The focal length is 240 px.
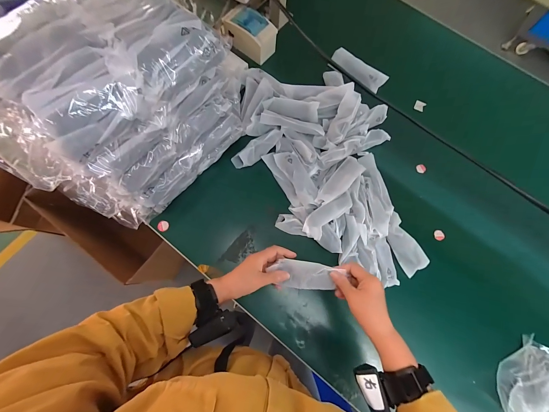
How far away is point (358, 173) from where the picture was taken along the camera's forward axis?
0.554 meters

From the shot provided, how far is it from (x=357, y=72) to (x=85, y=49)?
0.610m

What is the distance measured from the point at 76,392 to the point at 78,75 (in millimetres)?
324

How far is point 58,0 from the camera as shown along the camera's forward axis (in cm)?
29.6

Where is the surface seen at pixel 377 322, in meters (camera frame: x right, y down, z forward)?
(0.157, 0.177, 0.362)

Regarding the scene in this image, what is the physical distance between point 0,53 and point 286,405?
0.482 metres

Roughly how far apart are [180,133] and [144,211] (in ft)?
0.558

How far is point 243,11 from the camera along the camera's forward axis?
24.37 inches

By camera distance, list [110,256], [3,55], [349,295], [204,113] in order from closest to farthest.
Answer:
1. [3,55]
2. [349,295]
3. [204,113]
4. [110,256]

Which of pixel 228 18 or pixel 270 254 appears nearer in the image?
pixel 270 254

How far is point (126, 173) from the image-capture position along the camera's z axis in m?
0.390

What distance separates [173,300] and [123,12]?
0.400 meters

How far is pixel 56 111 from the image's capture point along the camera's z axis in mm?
272

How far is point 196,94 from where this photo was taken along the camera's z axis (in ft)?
1.306

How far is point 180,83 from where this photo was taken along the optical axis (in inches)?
13.60

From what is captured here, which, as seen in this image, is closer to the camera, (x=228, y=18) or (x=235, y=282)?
(x=235, y=282)

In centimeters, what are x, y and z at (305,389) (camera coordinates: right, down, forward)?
(5.0, 30.0, 38.9)

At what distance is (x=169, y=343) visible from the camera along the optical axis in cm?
34.3

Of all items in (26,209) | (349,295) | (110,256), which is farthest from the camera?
(110,256)

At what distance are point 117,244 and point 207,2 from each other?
1106mm

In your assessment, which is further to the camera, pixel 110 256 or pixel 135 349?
pixel 110 256

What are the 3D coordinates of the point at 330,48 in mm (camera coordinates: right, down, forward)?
(158, -442, 670)

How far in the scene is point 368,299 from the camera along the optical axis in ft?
1.241
